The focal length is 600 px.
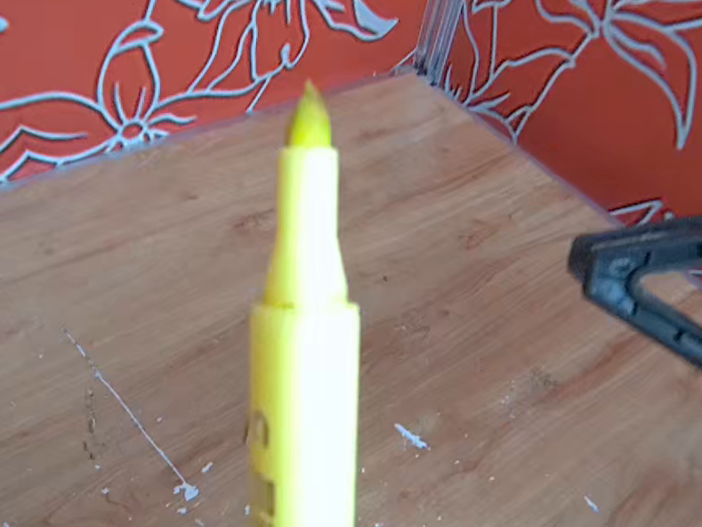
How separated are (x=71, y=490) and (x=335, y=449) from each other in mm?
383

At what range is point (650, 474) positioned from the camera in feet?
1.596

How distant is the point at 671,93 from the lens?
2.330ft

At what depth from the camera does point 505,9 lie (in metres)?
0.832

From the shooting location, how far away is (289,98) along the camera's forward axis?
2.653 ft

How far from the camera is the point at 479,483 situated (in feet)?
1.482

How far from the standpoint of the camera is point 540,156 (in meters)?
0.857

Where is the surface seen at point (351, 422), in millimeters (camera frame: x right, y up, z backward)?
(0, -20, -79)

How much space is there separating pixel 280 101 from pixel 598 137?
39.8 centimetres

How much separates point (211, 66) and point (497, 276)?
391 millimetres

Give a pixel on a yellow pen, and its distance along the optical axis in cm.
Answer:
[308, 402], 7.5 cm

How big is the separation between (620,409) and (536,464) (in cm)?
10.3

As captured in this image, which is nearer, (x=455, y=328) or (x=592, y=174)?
(x=455, y=328)

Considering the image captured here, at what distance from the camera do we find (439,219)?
66.2cm

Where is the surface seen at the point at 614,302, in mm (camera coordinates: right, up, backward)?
(81, -12, -197)

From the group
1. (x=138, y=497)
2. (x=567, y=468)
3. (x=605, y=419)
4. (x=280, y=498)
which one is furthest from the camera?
(x=605, y=419)

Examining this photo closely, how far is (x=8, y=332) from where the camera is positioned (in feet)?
1.516

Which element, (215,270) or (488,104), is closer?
(215,270)
